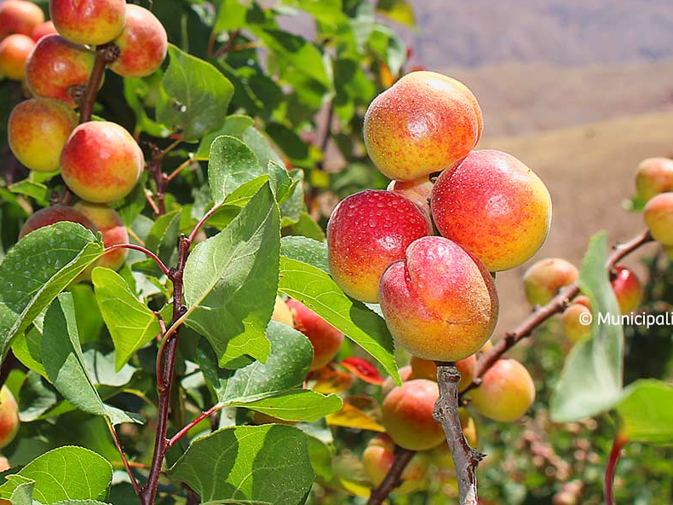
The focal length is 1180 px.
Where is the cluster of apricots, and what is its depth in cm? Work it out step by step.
Location: (438, 256)
Endpoints: (429, 72), (450, 468)
Span in pixels = √((450 − 429)² + (468 − 72)²) = 397 px
True span ≈ 17.2 cm
Distance = focal length × true span ÷ span in pixels = 1180 × 17.2 ÷ 397 = 51.1 cm
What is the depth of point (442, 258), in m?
0.49
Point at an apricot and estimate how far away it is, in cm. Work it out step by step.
Location: (439, 301)
Endpoints: (411, 245), (466, 356)
Span in pixels = √((466 − 411)² + (356 − 245)²) = 124 px
True span ≈ 5.2 cm
Distance = focal length × true span ÷ span in pixels = 1180 × 5.2 ÷ 124 = 49.5 cm
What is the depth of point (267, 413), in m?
0.59
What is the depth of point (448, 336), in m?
0.49
